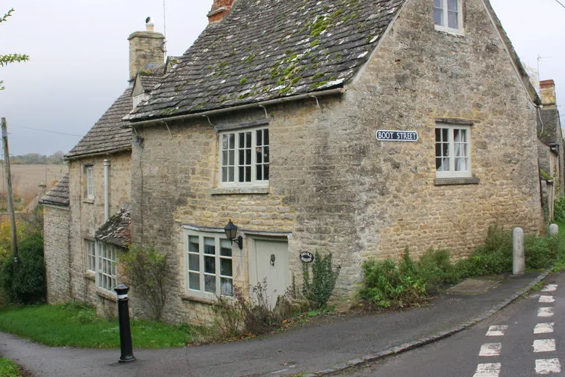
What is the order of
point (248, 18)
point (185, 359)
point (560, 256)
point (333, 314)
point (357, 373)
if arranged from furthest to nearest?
point (248, 18) → point (560, 256) → point (333, 314) → point (185, 359) → point (357, 373)

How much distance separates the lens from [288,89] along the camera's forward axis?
42.5ft

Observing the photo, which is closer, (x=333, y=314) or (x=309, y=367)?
(x=309, y=367)

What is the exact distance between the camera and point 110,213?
70.0ft

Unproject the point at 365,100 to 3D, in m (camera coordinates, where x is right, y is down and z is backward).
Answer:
(1.65, -1.75, -12.43)

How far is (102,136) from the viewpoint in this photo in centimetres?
2307

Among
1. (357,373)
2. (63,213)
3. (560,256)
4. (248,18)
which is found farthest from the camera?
(63,213)

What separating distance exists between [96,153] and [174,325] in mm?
8286

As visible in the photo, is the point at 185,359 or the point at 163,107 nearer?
the point at 185,359

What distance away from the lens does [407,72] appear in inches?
520

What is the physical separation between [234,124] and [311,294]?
14.4 feet

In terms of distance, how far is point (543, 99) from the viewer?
1378 inches

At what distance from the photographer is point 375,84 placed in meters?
12.6

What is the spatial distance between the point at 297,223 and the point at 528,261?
560 cm

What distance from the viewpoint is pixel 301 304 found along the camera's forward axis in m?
12.6

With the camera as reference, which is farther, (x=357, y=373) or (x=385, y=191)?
(x=385, y=191)

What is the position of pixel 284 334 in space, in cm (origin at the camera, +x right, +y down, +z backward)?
(4, 254, -1110)

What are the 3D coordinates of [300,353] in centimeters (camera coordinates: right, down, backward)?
(27, 247, -954)

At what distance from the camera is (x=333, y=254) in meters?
12.4

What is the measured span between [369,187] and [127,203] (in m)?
10.7

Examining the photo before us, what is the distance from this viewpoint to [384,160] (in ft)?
41.7

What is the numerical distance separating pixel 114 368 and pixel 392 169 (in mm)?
6458

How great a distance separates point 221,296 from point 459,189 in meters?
6.01
